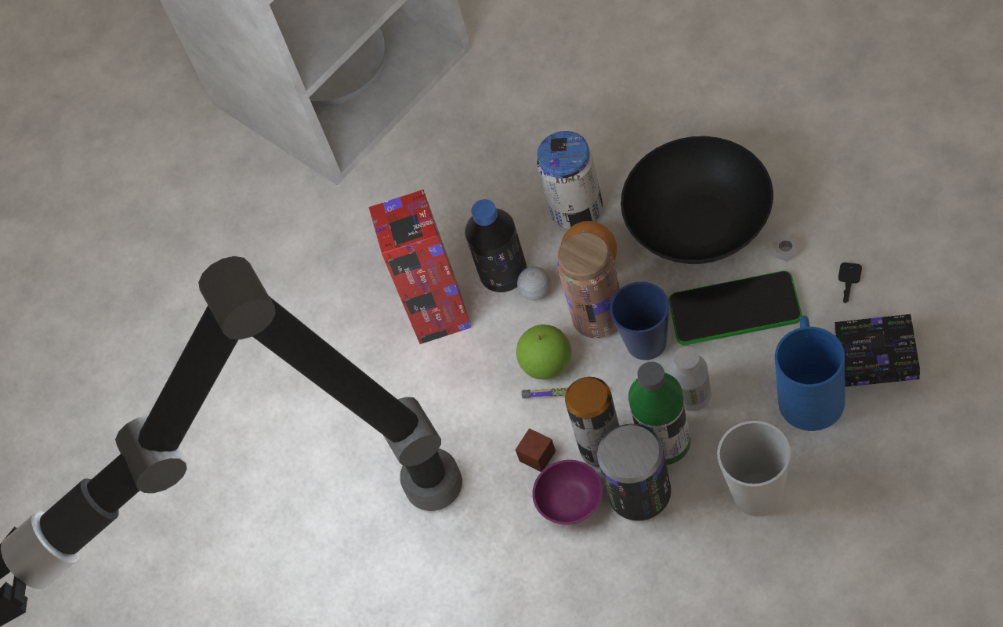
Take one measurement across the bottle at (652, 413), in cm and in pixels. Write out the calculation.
Real span ≈ 5.8 cm
Endpoints: (633, 418), (684, 407)
Apparent span = √((684 − 633)² + (418 − 407)²) = 52 px
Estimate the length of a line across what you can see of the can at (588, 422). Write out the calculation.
Real span ≈ 5.1 cm
Endpoints: (573, 427), (615, 415)
Apparent span = √((615 − 573)² + (427 − 415)²) = 44 px
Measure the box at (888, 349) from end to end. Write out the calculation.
Real span ≈ 8.2 cm
Endpoints: (845, 354), (915, 346)
Apparent span = √((915 − 845)² + (354 − 346)²) = 70 px
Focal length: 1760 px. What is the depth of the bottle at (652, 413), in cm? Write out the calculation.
Depth = focal length × real span / apparent span = 1760 × 5.8 / 52 = 196.3 cm
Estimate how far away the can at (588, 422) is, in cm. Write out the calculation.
Depth = focal length × real span / apparent span = 1760 × 5.1 / 44 = 204.0 cm
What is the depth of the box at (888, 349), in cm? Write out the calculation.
Depth = focal length × real span / apparent span = 1760 × 8.2 / 70 = 206.2 cm
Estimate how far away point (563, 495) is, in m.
2.064
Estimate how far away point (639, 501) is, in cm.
198.5
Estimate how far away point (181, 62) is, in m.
2.523
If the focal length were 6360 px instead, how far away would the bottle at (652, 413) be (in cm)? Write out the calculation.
Depth = focal length × real span / apparent span = 6360 × 5.8 / 52 = 709.4 cm
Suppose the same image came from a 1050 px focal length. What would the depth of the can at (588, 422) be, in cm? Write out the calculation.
Depth = focal length × real span / apparent span = 1050 × 5.1 / 44 = 121.7 cm
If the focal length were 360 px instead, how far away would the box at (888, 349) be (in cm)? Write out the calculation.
Depth = focal length × real span / apparent span = 360 × 8.2 / 70 = 42.2 cm
